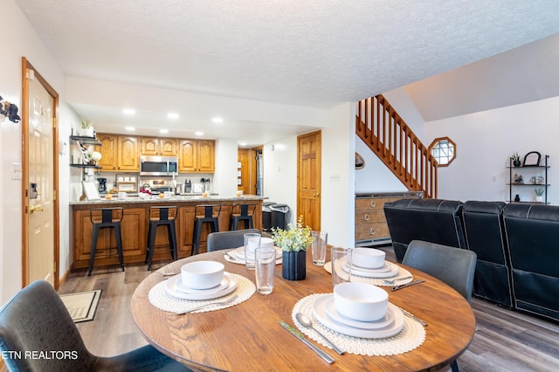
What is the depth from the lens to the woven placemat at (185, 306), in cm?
105.6
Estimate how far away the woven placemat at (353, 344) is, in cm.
79.9
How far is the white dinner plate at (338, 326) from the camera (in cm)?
83.4
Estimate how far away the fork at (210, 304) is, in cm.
102.3
